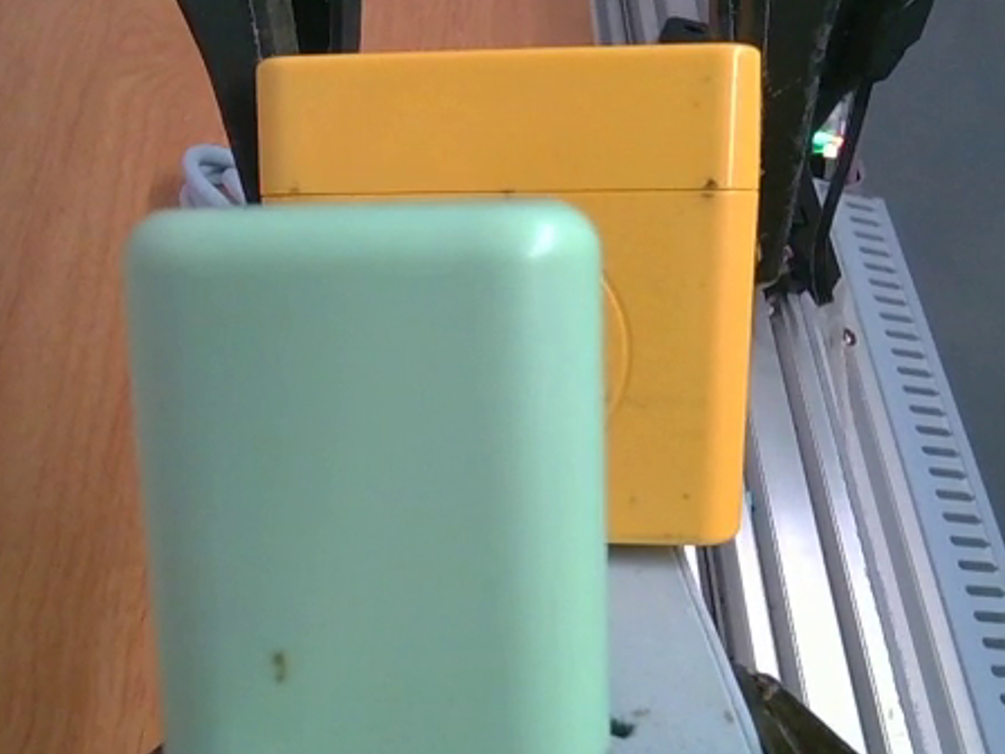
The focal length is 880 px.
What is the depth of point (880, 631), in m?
0.336
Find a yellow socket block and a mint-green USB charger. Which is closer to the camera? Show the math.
Yellow socket block: at (635, 135), depth ≈ 9.4 cm
Mint-green USB charger: at (371, 378), depth ≈ 5.8 cm
Comparison: 5.8 < 9.4
Answer: mint-green USB charger
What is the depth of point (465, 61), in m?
0.094
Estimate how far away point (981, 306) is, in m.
0.459
